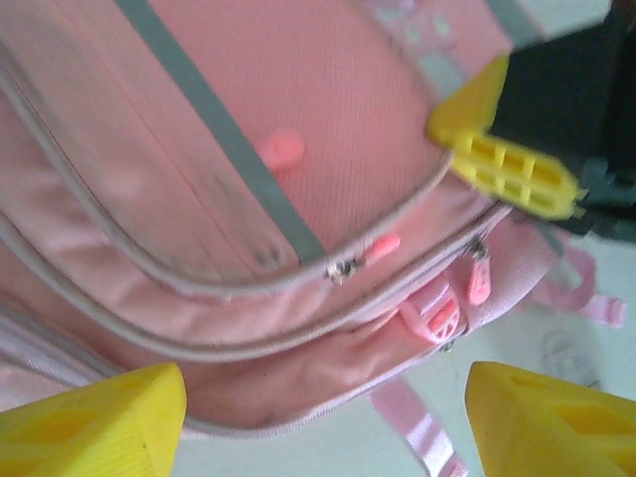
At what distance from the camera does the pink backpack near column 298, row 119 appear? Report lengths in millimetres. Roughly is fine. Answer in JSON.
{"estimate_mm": 161}
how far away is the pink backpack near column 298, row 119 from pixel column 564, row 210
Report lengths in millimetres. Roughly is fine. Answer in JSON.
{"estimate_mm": 105}
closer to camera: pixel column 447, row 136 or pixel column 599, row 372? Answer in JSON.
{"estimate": "pixel column 447, row 136"}
